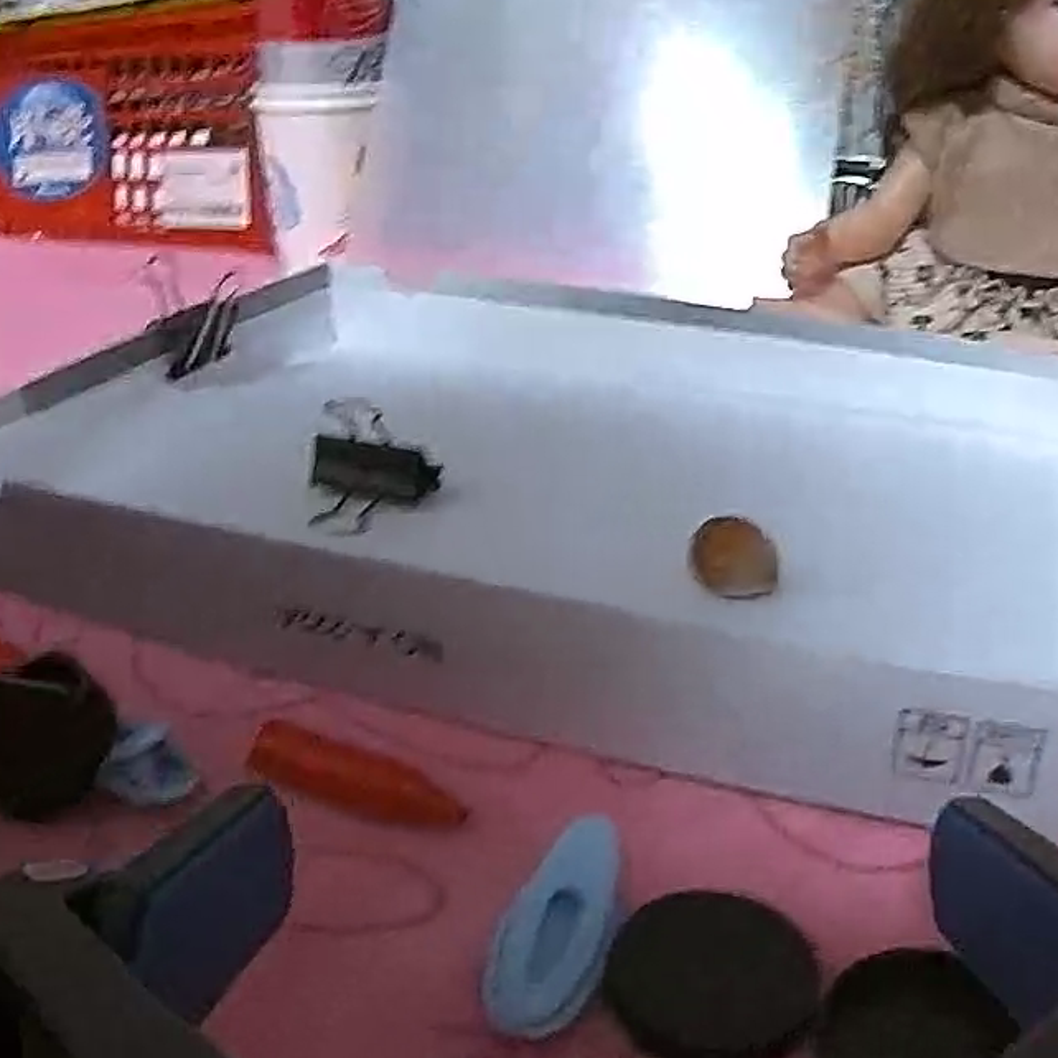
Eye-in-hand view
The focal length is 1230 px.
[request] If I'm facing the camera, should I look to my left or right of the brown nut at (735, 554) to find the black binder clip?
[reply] Right.
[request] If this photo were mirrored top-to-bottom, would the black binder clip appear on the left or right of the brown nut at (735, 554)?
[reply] Left.
